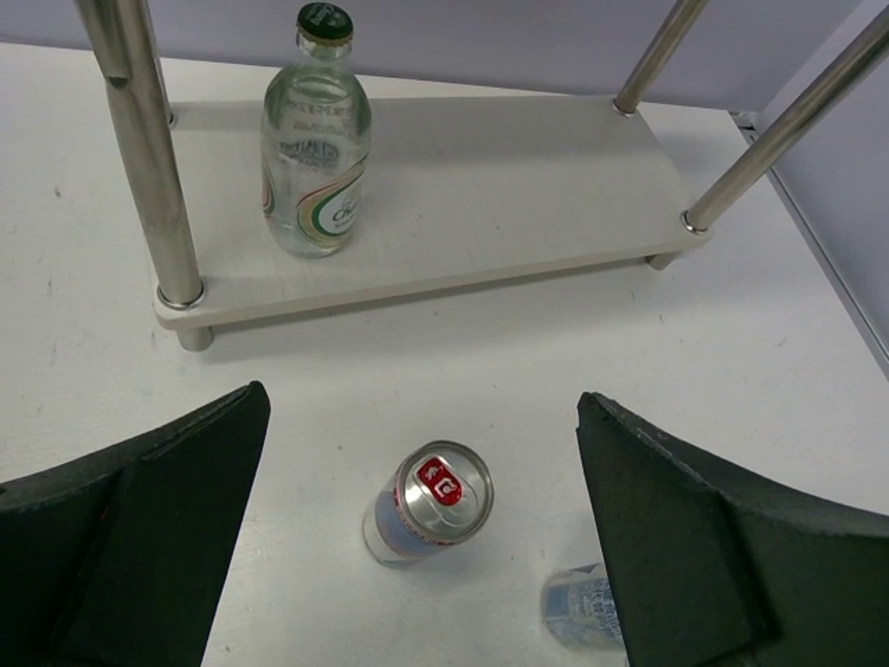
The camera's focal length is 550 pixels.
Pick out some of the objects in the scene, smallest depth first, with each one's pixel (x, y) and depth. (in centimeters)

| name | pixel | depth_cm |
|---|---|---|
| silver soda can | [442, 493] | 27.3 |
| clear glass bottle | [316, 125] | 30.0 |
| clear glass bottle | [578, 606] | 34.4 |
| white shelf rack | [499, 185] | 48.5 |

